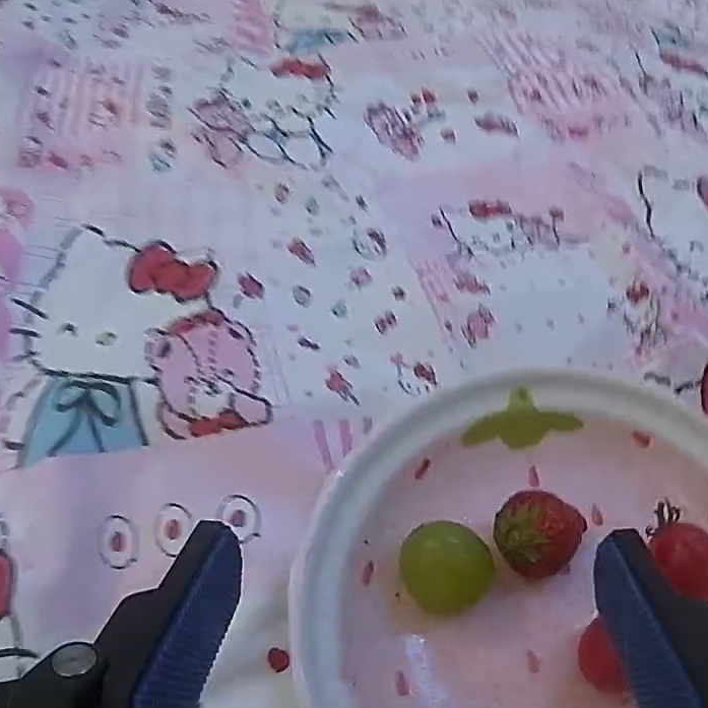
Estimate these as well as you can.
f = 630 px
### So how far is the green grape at (445,567) from the strawberry at (536,533)? Measure in metres. Format: JSON
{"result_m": 0.034}

### Compared to 0.01 metres, is the green grape at (445,567) wider? Format: JSON
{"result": true}

### Please report the distance between the lens and the green grape at (445,567). Measure in metres. Format: JSON
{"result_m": 0.196}

### How far away does the strawberry at (536,533) sit from the point where this was shot? Measure in metres. Format: JSON
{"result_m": 0.206}

